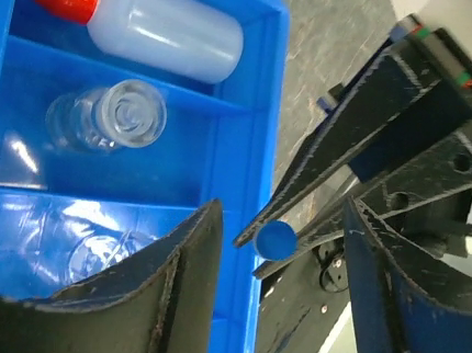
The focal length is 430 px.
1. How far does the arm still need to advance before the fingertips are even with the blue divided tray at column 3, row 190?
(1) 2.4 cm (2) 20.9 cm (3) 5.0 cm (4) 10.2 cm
3
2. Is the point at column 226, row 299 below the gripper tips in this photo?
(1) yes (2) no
1
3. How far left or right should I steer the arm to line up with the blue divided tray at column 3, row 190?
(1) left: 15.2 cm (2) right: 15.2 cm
1
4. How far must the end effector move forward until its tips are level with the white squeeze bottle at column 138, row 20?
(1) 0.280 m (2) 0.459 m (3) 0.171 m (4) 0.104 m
3
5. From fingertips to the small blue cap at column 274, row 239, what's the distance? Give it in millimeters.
13 mm
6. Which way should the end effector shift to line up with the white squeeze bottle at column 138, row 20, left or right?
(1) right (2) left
2
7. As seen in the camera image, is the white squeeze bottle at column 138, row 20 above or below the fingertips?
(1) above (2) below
1
